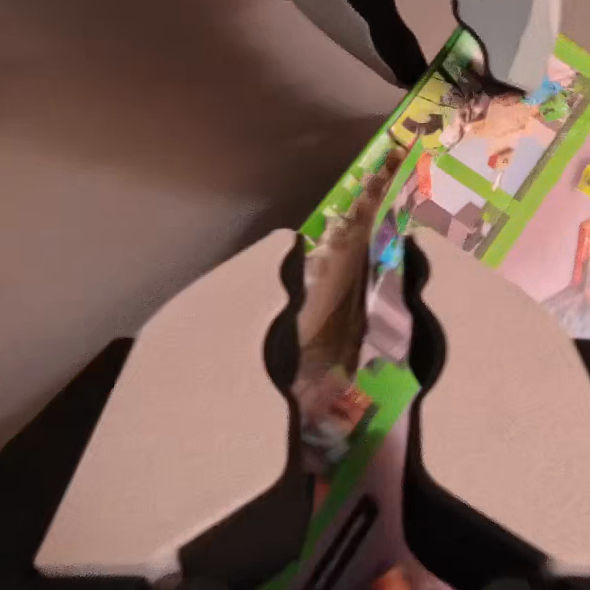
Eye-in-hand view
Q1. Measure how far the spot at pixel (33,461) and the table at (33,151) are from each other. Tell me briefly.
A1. 220 mm or so.

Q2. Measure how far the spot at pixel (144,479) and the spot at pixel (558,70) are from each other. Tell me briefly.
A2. 174 mm or so.

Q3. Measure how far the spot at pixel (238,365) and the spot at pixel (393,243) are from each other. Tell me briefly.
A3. 88 mm or so.

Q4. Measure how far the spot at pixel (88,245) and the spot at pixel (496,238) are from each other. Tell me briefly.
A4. 172 mm or so.

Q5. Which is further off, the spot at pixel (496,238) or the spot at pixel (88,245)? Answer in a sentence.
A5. The spot at pixel (88,245) is farther.

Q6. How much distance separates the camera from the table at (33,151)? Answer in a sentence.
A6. It's about 266 mm away.

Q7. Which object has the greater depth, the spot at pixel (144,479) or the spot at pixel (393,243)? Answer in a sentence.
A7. I'd go with the spot at pixel (393,243).

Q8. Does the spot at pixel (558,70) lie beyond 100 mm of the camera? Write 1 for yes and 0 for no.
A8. 1

